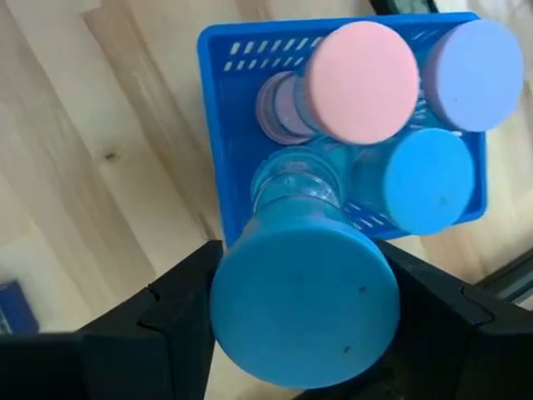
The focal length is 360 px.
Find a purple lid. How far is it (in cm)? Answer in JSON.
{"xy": [474, 76], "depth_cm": 14.2}
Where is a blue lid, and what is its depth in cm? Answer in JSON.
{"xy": [428, 182], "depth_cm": 14.2}
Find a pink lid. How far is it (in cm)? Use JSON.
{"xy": [360, 81], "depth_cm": 13.0}
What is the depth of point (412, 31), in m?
0.18
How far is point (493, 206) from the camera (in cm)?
28.0
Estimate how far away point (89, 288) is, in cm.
21.4
